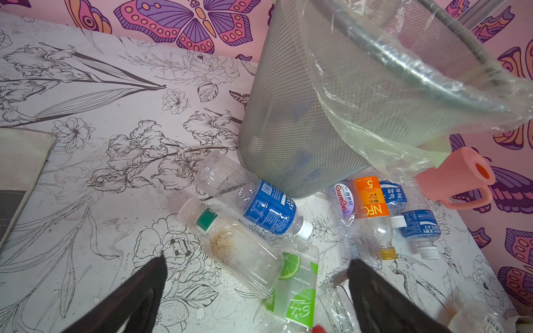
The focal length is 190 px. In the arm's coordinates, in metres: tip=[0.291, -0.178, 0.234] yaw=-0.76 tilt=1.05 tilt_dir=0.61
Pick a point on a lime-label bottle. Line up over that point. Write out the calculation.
Lime-label bottle: at (297, 287)
Going straight down, the gripper lands at: (208, 280)
Gap right in the image ≈ 0.114 m
Gap up in the image ≈ -0.009 m
Image right, in the arm's axes = (cos(yaw), sin(yaw)) = (cos(-0.76), sin(-0.76)) = (0.725, -0.689)
Image up, in the arm's axes = (-sin(yaw), cos(yaw)) = (0.689, 0.725)
Move = gap right * image right + gap up * image up = 0.114 * (0.725, -0.689) + (-0.009) * (0.689, 0.725) = (0.076, -0.085) m
Target = tip + move = (0.291, -0.178) + (0.076, -0.085) = (0.367, -0.263) m
Length of the move = sqrt(0.076^2 + (-0.085)^2) = 0.114 m
Lined up before the move (within 0.02 m)? 0.114 >= 0.02, so no
